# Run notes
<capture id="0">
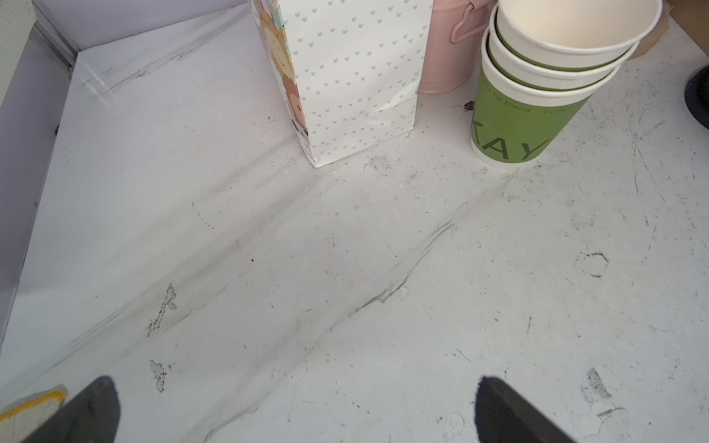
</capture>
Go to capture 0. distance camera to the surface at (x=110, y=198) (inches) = 14.9
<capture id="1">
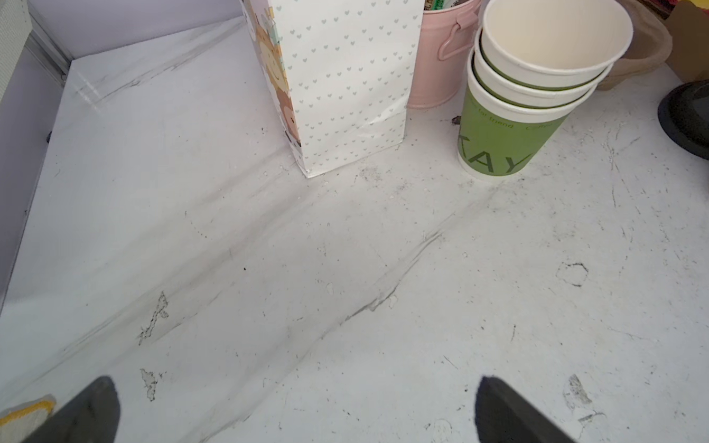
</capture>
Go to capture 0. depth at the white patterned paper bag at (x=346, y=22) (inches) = 9.7
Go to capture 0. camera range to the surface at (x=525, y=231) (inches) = 13.2
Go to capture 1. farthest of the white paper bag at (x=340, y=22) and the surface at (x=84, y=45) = surface at (x=84, y=45)
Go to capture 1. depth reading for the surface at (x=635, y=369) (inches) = 11.9
